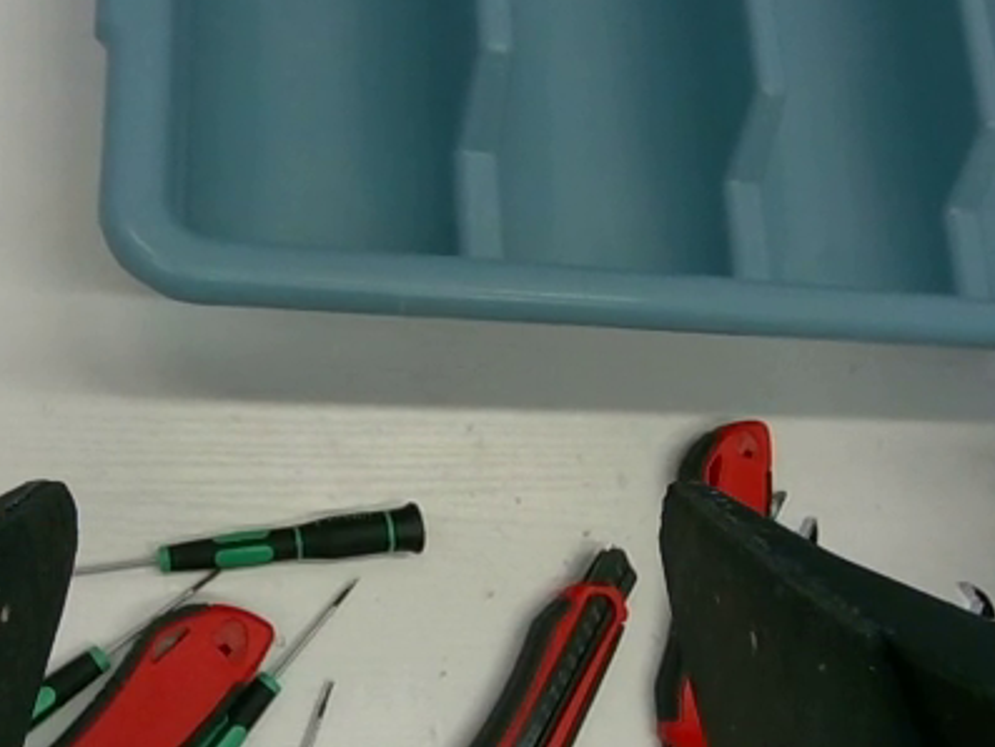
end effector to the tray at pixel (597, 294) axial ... 154 mm
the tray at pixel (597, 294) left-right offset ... 72 mm to the right
